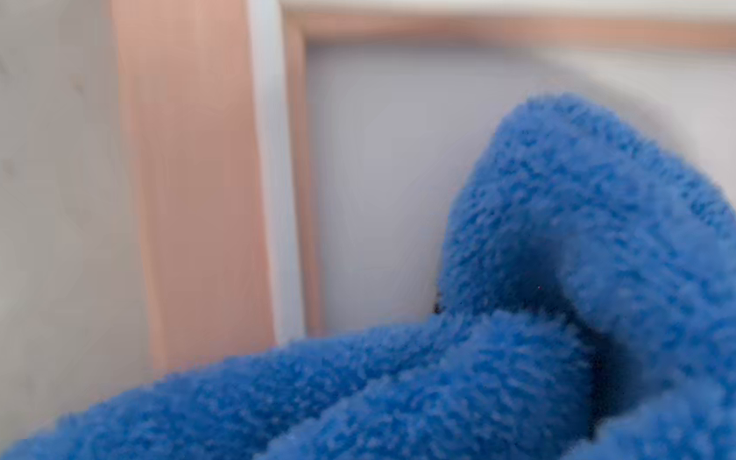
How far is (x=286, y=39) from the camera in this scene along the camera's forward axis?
0.100 m

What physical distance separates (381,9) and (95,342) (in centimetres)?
7.1

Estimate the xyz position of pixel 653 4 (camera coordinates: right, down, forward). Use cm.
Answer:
(4.9, -3.6, 10.4)

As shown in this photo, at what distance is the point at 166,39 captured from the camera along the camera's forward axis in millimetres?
99

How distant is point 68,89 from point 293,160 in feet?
0.121

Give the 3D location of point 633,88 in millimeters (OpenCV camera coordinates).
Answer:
(50, -24, 110)

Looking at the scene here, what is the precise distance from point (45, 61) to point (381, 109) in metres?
0.053

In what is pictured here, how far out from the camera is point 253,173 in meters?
0.100

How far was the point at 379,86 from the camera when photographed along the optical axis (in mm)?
105

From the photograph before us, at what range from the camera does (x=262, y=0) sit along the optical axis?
0.324 ft

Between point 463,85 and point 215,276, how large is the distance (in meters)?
0.052

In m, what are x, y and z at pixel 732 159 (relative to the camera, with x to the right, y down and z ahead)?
(0.073, -0.013, 0.114)

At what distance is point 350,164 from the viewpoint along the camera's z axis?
10.6cm

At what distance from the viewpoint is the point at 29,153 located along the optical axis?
105 millimetres

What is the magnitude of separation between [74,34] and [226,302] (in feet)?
0.148

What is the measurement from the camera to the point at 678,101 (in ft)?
0.365

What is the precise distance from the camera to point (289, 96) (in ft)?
0.330

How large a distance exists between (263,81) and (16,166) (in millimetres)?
42
